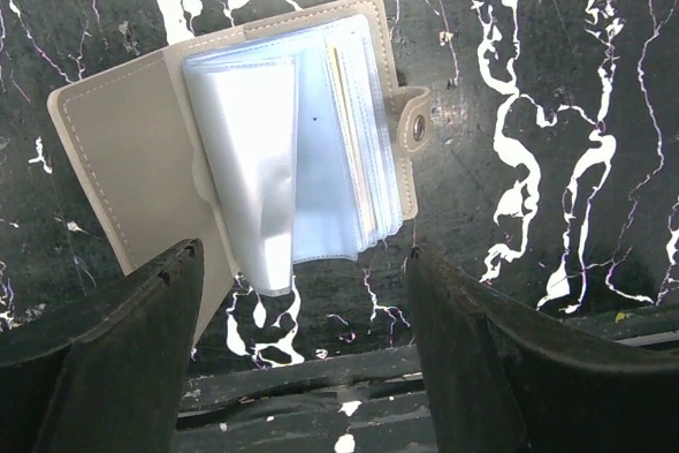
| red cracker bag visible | 0. |
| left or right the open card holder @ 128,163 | Left. |
